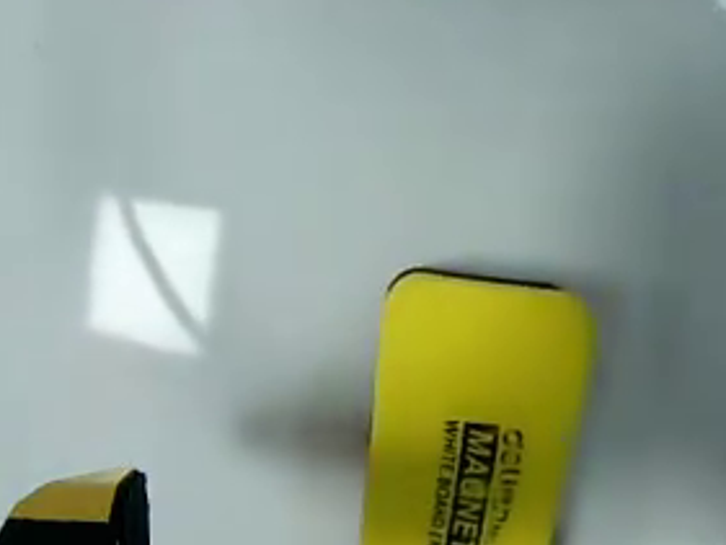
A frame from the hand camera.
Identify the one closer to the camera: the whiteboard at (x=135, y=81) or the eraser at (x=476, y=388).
the eraser
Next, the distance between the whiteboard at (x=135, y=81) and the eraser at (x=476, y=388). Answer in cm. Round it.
13 centimeters
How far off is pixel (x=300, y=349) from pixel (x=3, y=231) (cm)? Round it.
11 centimeters
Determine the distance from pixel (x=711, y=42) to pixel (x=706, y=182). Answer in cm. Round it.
5 centimeters
